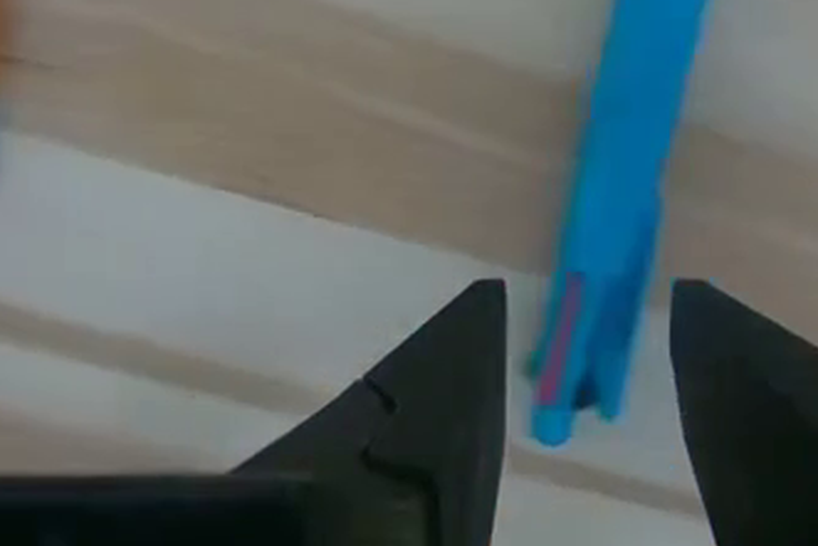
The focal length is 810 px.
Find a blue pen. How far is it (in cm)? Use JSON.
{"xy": [636, 95], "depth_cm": 12.9}
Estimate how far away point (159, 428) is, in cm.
16.4
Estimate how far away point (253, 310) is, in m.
0.154
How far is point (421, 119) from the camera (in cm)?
14.1
